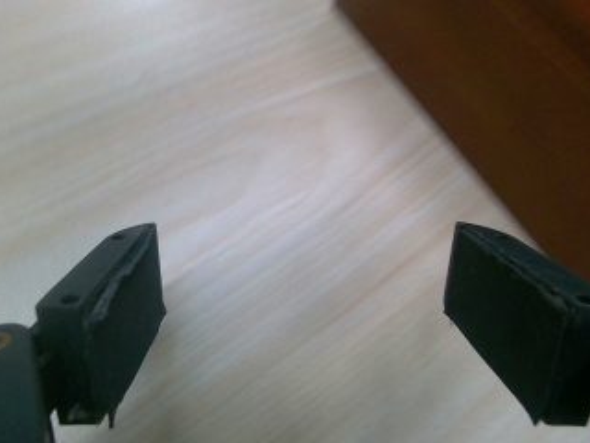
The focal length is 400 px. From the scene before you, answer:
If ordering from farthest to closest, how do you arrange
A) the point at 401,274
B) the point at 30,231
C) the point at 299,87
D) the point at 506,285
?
the point at 299,87 > the point at 401,274 > the point at 30,231 > the point at 506,285

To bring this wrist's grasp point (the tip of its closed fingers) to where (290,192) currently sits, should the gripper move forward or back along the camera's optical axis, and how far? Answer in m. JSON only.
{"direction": "forward", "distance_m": 0.028}

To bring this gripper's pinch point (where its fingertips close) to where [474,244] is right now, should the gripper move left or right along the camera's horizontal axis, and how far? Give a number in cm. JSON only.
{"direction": "right", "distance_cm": 3.8}

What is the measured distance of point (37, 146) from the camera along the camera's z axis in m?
0.13

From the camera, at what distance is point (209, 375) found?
4.55 inches

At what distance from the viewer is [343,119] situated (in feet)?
0.52

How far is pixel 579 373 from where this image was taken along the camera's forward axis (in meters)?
0.07

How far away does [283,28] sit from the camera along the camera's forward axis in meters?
0.17

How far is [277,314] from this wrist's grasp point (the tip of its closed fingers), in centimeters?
2.6

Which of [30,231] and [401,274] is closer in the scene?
[30,231]

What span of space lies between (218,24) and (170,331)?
0.12 m

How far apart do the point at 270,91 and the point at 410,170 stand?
62 millimetres

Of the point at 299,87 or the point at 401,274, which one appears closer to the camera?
the point at 401,274

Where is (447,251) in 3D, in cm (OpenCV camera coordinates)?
(5.4, 1.1, 14.8)

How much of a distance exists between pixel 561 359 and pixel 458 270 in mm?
31

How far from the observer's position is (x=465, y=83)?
0.486 feet

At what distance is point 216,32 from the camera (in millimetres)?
162

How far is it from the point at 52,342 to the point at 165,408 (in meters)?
0.06

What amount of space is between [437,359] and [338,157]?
7.7 centimetres

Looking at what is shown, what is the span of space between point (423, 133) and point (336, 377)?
0.10m

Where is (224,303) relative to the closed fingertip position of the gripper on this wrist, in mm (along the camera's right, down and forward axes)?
(-23, 18, 10)

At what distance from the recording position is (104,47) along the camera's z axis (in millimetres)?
147

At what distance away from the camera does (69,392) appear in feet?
0.20

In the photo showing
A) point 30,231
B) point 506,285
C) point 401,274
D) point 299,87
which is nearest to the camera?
point 506,285

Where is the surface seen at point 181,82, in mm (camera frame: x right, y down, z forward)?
(-43, -53, 149)

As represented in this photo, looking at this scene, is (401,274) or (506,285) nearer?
(506,285)

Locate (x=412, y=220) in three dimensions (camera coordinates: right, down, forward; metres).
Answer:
(0.042, 0.000, 0.149)
